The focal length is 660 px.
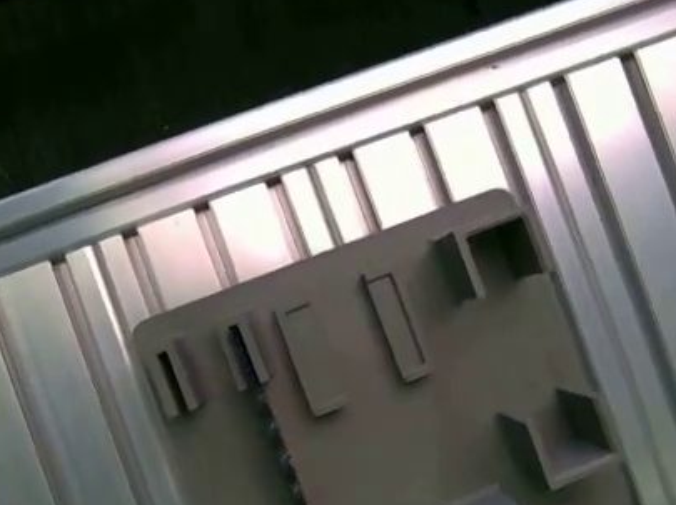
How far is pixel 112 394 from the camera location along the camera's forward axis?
33.0cm

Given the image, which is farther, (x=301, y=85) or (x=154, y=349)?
(x=301, y=85)

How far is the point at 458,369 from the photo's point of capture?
0.337m

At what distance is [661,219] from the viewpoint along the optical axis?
359 millimetres

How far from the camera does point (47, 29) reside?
115.3 cm

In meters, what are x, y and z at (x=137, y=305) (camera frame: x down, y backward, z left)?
(0.028, -0.336, 0.104)

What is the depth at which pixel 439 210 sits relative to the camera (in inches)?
13.65

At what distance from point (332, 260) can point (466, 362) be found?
3.36 inches

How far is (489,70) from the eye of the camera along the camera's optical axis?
0.361m

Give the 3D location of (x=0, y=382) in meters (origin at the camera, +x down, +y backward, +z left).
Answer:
(0.067, -0.326, 0.174)

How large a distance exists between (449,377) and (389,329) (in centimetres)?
4.1

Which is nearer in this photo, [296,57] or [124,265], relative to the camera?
[124,265]

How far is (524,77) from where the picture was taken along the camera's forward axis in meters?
0.362

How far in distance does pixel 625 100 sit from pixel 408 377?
188mm

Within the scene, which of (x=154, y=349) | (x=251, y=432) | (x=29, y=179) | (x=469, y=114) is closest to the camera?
(x=154, y=349)

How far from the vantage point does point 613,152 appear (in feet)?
1.185

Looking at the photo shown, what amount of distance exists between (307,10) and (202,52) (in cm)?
19.7

